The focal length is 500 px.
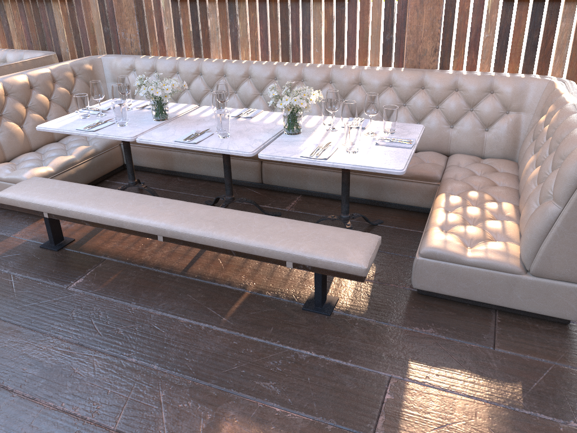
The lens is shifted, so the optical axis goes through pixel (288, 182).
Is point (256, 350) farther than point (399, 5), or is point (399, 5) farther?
point (399, 5)

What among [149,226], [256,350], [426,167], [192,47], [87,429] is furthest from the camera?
[192,47]

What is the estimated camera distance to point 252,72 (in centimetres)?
418

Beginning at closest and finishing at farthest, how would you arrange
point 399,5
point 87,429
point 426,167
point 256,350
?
1. point 87,429
2. point 256,350
3. point 426,167
4. point 399,5

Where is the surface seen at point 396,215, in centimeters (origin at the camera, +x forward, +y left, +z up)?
(344, -75, -23)

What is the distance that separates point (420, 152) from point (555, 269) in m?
1.59

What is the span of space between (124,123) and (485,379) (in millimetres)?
2516

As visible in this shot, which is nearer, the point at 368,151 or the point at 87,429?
the point at 87,429

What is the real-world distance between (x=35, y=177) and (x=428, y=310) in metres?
2.55

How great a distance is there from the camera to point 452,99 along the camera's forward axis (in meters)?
3.61

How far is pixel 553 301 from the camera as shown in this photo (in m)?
2.32

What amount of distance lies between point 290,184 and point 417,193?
0.94m

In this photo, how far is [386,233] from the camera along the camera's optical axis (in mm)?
3227

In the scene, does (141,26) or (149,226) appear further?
(141,26)

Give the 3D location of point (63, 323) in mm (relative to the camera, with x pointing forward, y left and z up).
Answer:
(2484, 1121, -702)

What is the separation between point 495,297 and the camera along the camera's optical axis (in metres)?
2.43

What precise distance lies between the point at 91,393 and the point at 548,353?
198 centimetres

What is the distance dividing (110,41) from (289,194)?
8.26 feet

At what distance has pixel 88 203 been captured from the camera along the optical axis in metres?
2.83

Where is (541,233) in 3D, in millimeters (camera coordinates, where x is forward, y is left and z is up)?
(2238, -1135, -228)

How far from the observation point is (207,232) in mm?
2502

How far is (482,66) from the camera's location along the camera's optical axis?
367 centimetres

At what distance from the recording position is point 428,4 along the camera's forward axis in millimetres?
3649
